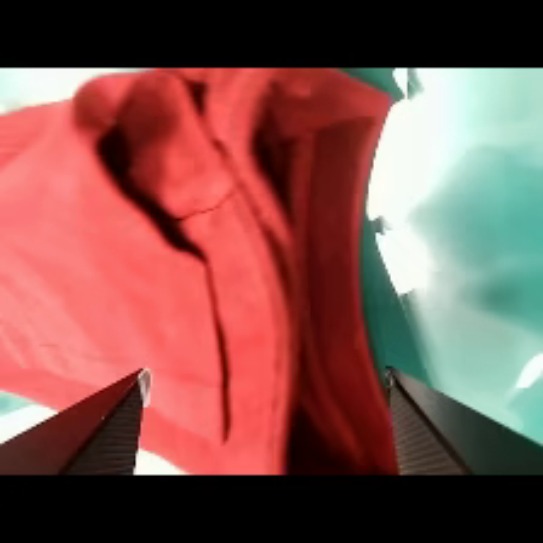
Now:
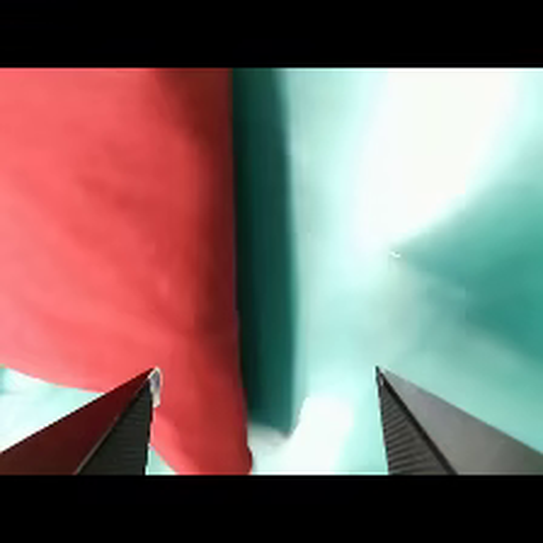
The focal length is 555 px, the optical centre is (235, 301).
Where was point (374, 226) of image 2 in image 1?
out of view
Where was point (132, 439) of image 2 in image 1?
on the gripper
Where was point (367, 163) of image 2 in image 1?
out of view
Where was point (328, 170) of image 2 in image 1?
out of view
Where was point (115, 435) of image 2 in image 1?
on the gripper
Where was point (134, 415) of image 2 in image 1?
on the gripper
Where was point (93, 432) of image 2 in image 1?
on the gripper
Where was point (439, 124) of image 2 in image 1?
out of view
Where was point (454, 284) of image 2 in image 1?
out of view
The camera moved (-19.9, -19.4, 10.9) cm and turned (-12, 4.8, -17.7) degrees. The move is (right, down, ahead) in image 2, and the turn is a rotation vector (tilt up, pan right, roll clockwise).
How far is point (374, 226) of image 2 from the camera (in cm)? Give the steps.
In image 1: out of view, so can't triangulate
Depth ≈ 17.4 cm
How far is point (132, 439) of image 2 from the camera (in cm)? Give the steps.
In image 1: it moves with the camera, so can't triangulate
Depth ≈ 14.6 cm
